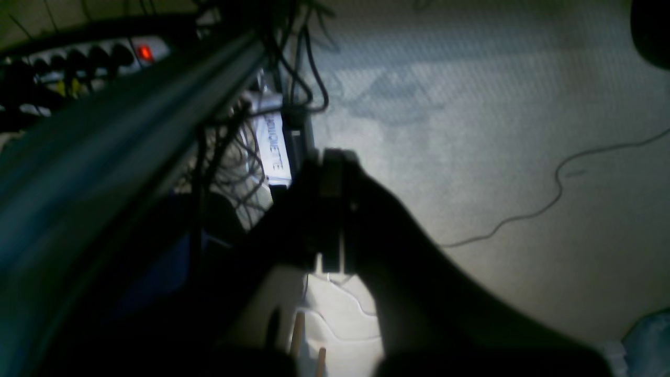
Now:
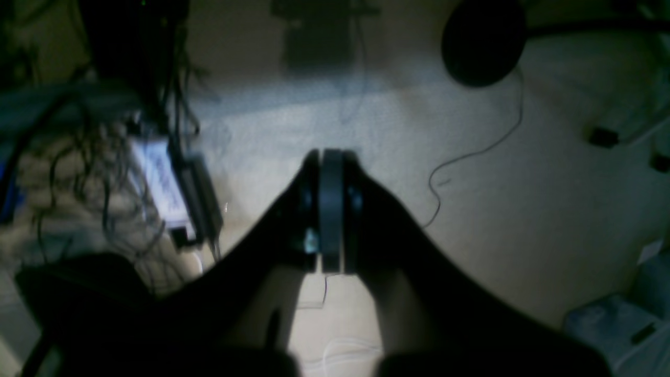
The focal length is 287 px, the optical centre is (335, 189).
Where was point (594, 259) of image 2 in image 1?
out of view
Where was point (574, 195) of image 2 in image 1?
out of view
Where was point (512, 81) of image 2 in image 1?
out of view
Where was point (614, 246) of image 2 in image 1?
out of view
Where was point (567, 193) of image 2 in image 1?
out of view
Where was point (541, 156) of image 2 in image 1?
out of view
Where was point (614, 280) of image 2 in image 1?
out of view
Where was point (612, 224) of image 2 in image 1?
out of view
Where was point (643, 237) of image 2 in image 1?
out of view
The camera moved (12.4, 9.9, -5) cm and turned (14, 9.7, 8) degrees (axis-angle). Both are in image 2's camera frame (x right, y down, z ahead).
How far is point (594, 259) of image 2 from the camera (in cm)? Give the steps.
In image 1: out of view, so can't triangulate
Estimated depth ≈ 42.1 cm
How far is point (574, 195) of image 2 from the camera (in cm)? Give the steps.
In image 1: out of view, so can't triangulate
Estimated depth ≈ 36.5 cm
